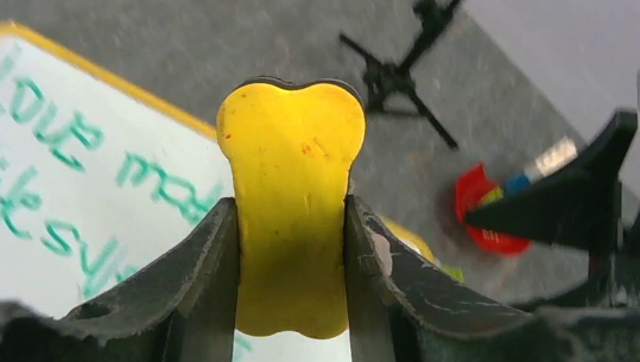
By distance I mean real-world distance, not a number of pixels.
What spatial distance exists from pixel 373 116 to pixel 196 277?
49.1 centimetres

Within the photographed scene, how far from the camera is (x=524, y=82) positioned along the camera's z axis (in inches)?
27.22

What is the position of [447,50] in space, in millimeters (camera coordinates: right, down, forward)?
(165, -170, 664)

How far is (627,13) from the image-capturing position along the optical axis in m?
0.61

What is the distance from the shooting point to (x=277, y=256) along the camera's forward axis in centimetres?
14.3

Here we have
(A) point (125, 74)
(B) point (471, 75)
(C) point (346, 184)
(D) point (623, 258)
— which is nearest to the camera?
(C) point (346, 184)

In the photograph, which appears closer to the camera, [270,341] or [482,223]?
[270,341]

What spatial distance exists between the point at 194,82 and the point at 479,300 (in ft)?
1.52

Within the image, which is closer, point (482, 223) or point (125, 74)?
point (482, 223)

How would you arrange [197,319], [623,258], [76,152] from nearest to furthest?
[197,319] → [623,258] → [76,152]

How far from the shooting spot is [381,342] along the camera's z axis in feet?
0.26

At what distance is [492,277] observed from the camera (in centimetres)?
52.7

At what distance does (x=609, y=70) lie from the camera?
0.66m

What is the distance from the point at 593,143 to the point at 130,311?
0.957ft

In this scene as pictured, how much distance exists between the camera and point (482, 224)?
354 mm

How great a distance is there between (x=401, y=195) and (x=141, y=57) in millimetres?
296

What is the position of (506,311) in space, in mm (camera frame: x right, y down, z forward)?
(26, 18, 73)

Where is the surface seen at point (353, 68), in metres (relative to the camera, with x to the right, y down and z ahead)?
(0.038, -0.131, 0.589)

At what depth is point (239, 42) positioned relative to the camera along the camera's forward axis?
546mm

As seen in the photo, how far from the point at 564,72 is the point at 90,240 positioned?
0.64 meters

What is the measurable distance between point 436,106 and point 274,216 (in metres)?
0.50

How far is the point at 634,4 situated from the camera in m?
0.60

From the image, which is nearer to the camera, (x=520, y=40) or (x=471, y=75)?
(x=471, y=75)
